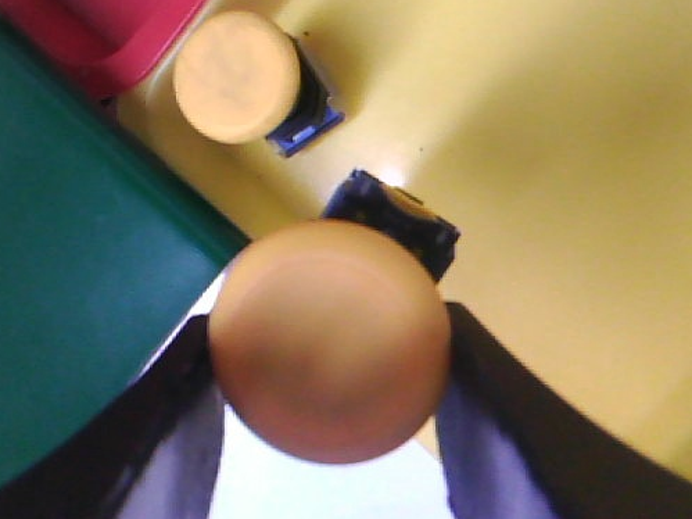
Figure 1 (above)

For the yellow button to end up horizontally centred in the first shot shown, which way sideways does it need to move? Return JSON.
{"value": "right"}

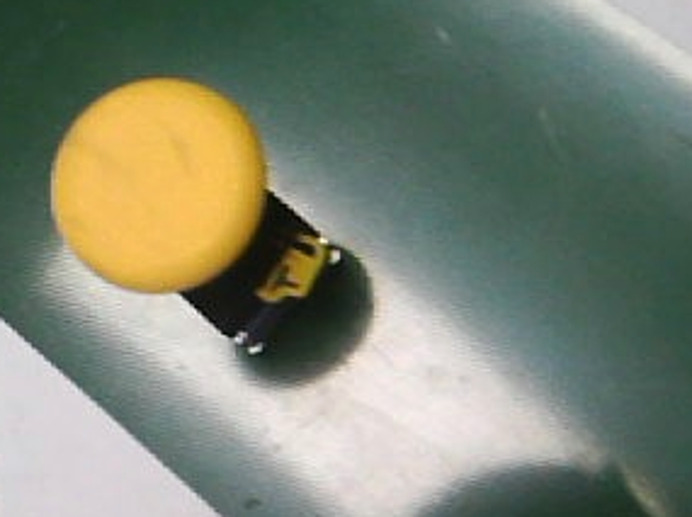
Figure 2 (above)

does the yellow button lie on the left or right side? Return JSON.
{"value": "left"}

